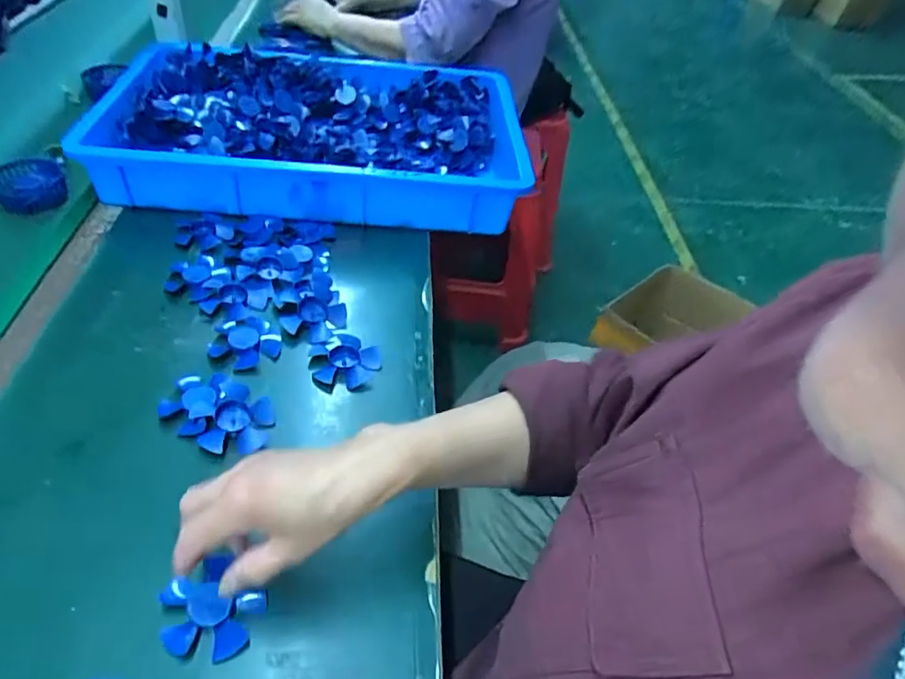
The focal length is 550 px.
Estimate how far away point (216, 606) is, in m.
0.369
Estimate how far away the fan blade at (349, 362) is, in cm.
55.3
